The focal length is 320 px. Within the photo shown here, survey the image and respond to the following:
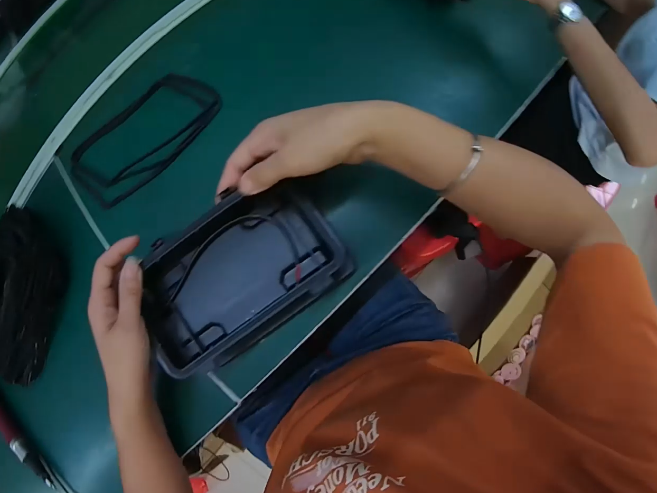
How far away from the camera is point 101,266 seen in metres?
0.229

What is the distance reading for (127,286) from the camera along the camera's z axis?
0.227 m

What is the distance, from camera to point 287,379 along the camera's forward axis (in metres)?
0.468

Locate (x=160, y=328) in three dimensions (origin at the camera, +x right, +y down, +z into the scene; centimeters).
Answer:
(-15.2, 7.3, 25.7)

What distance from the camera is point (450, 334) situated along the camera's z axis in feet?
1.595

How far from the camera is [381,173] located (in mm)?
308

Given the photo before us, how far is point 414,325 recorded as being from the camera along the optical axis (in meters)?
0.466

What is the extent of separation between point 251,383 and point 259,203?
0.174 meters

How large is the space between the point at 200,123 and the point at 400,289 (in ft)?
1.224

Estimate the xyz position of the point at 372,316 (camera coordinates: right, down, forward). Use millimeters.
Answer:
(64, 102, 464)

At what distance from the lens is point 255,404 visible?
463mm

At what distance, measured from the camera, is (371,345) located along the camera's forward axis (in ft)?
1.491

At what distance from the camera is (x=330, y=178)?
0.302 m

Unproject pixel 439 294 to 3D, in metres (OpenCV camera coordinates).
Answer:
(0.369, 0.156, 1.022)
